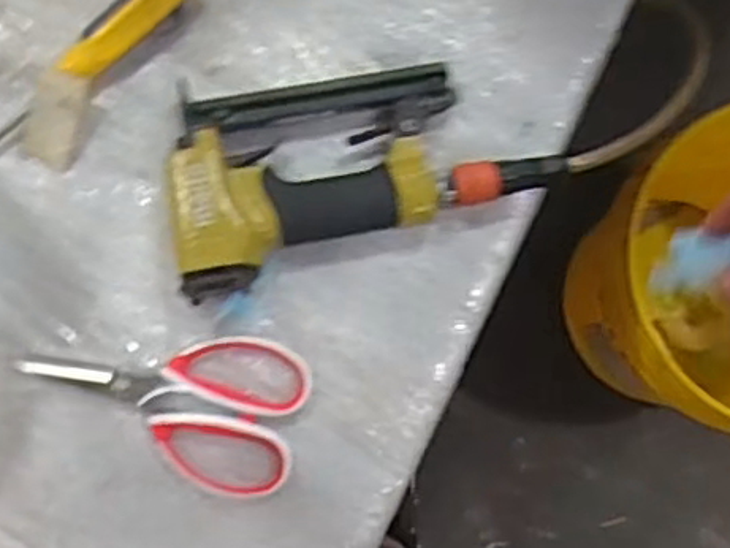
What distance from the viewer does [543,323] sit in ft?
4.119

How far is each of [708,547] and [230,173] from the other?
2.727 feet

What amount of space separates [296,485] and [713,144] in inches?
28.87

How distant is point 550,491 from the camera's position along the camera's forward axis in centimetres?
120.5

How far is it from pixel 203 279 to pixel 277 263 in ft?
0.161

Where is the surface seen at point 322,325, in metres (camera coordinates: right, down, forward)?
(-0.028, 0.033, 0.622)

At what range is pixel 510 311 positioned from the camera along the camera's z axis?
1.250 metres

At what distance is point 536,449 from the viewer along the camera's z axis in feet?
4.015

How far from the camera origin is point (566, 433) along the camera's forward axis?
1238 millimetres

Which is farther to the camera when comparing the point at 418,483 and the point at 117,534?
the point at 418,483

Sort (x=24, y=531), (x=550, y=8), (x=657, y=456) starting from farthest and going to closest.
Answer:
(x=657, y=456), (x=550, y=8), (x=24, y=531)

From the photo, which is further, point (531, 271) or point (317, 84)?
point (531, 271)

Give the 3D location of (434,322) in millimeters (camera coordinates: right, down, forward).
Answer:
(46, 32, 644)

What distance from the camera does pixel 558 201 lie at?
121.8 cm

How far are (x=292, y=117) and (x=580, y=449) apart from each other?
0.743 m

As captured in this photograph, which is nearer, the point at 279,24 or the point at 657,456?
the point at 279,24

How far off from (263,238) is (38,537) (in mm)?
237

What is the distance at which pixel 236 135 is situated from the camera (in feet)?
2.040

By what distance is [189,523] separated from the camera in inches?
23.60

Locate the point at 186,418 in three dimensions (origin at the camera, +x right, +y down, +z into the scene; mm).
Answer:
(-114, 92, 610)

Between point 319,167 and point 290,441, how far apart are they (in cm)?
18.0

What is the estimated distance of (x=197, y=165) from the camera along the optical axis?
60.9 cm

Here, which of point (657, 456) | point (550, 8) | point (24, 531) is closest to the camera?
point (24, 531)
